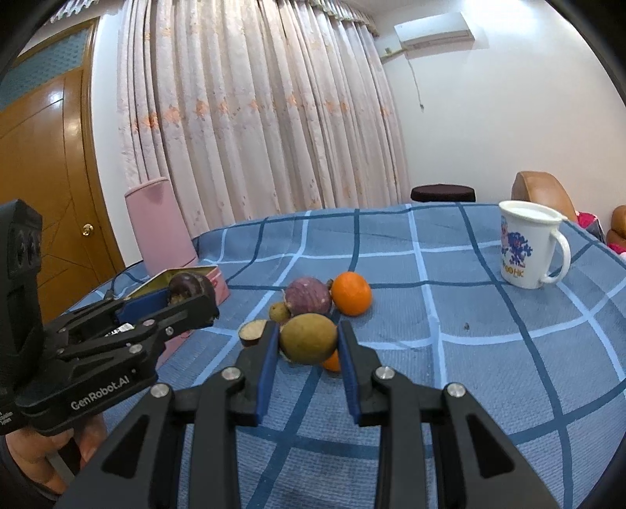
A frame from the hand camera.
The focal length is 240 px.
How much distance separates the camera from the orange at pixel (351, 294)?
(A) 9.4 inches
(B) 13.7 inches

A

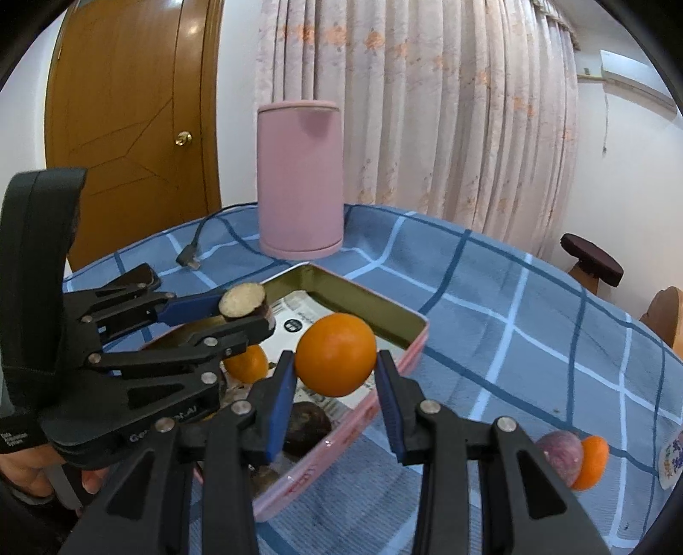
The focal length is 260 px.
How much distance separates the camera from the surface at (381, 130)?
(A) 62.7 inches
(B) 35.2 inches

B

